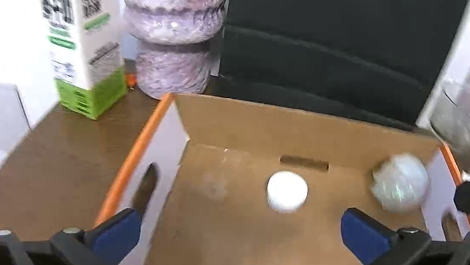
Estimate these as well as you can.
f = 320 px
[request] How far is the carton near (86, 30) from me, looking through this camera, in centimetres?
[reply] The depth is 31.4 cm.
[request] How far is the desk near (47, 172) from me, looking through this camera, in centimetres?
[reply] The depth is 31.7 cm.
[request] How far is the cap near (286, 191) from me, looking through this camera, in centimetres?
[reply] The depth is 32.2 cm.
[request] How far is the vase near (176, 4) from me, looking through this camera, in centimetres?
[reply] The depth is 33.2 cm.
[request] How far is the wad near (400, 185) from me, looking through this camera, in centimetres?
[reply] The depth is 31.4 cm.
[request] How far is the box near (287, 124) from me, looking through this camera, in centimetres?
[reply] The depth is 34.7 cm.
